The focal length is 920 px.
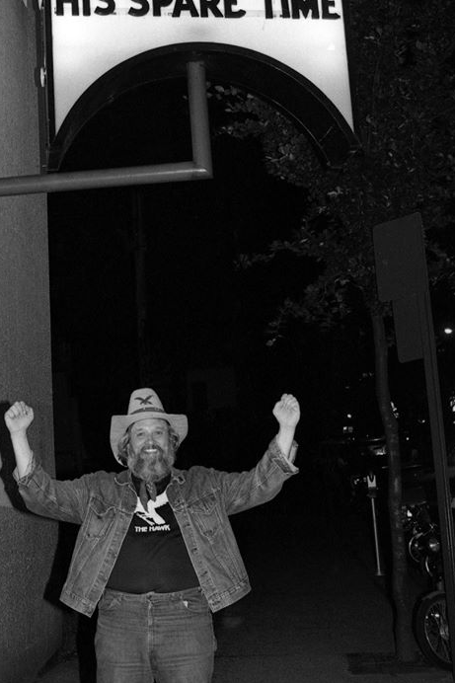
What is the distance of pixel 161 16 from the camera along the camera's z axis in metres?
4.89

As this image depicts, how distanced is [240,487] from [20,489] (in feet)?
2.93

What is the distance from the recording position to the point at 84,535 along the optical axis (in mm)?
3769

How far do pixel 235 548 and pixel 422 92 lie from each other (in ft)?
15.3

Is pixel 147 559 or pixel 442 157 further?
pixel 442 157

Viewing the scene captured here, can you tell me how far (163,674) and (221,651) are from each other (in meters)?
4.00

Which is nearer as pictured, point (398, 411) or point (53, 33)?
point (53, 33)

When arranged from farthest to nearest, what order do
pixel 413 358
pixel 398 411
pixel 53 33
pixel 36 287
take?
pixel 398 411, pixel 36 287, pixel 413 358, pixel 53 33

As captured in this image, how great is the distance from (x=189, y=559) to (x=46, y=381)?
13.2 feet

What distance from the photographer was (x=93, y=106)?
4.81 m

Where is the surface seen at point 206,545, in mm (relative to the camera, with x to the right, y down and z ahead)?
(-84, 818, 3757)

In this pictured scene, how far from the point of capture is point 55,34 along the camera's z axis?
4.76 meters

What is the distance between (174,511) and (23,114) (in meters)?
4.15

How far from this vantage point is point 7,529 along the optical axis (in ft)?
19.5

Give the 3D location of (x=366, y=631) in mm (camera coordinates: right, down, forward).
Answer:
(1203, 2503, 8157)

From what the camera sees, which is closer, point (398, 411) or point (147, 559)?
point (147, 559)

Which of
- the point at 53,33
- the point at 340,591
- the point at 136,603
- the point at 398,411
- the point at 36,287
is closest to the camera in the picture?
the point at 136,603

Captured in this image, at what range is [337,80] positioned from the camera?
502cm

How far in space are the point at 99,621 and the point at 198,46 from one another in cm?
291

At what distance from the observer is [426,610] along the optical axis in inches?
263

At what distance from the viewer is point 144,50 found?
480 cm

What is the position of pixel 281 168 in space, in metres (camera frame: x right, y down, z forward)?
(0.45, -1.45, 7.66)

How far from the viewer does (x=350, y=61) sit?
16.6ft
